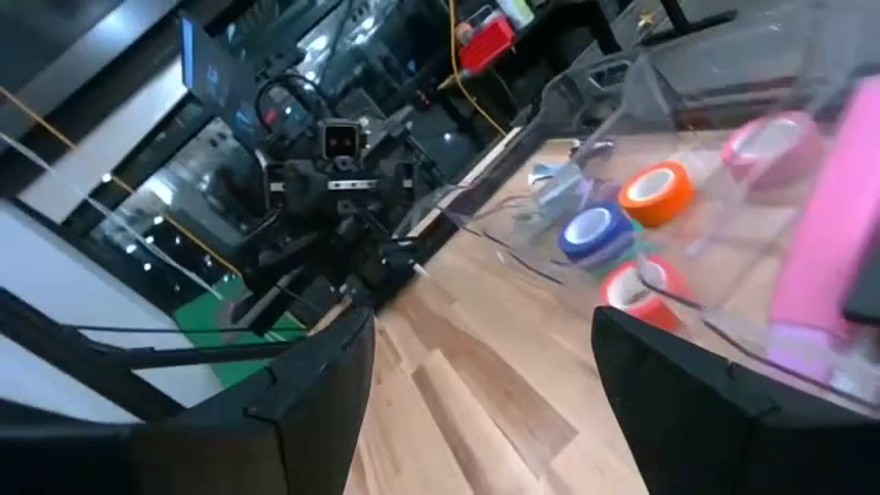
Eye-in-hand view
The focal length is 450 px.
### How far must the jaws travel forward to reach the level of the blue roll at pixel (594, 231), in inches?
The blue roll at pixel (594, 231) is 10.7 in ahead.

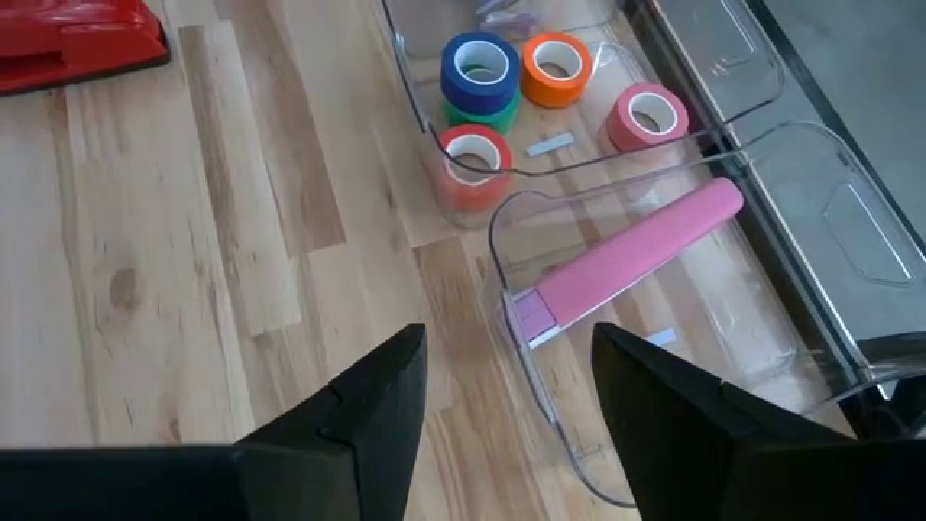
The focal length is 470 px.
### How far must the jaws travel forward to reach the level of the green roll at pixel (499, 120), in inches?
The green roll at pixel (499, 120) is 11.8 in ahead.

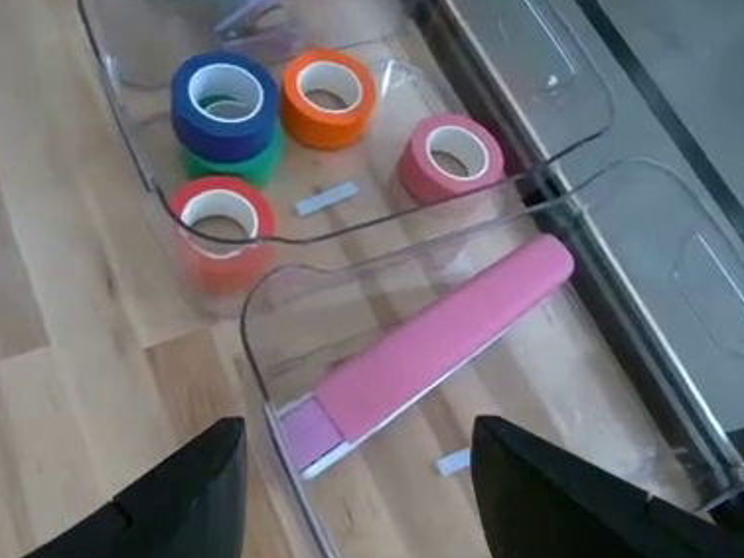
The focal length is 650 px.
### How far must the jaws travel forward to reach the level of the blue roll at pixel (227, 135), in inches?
The blue roll at pixel (227, 135) is 10.9 in ahead.

